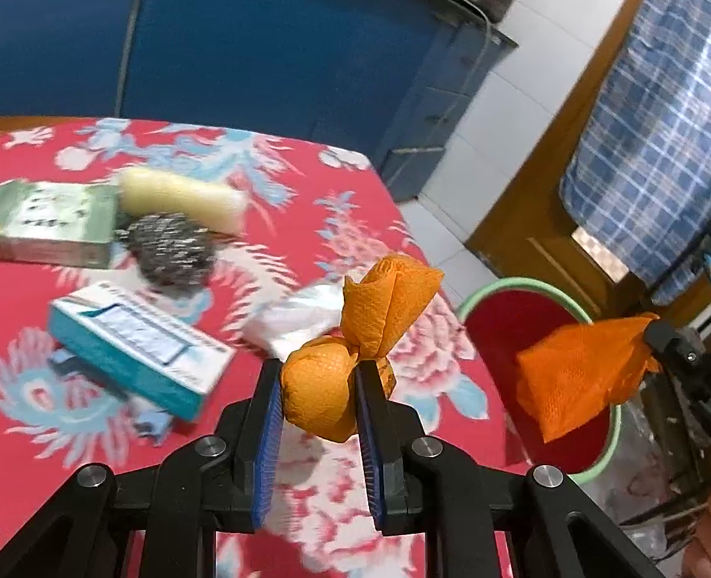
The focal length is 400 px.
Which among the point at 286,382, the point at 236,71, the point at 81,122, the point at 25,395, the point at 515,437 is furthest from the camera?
the point at 236,71

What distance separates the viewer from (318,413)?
4.43 inches

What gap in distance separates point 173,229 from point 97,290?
0.059m

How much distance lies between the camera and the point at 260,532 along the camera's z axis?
163 mm

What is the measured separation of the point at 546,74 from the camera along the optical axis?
113.0 centimetres

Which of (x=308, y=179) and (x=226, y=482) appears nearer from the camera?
(x=226, y=482)

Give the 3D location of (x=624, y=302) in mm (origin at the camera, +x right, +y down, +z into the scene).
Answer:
(1003, 64, 1224)

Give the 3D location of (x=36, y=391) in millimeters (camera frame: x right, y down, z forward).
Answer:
(-163, 56, 151)

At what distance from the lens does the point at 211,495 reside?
0.218ft

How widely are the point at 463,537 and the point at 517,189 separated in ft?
4.873

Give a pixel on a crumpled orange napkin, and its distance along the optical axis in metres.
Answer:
(326, 394), 0.112 metres

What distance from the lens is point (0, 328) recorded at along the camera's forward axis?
0.157 metres

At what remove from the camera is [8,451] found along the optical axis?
0.409ft

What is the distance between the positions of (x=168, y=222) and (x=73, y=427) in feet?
0.430

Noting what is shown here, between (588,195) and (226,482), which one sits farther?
(588,195)

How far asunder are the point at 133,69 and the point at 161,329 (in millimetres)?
495

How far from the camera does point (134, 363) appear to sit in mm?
155

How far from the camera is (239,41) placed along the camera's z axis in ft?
1.793
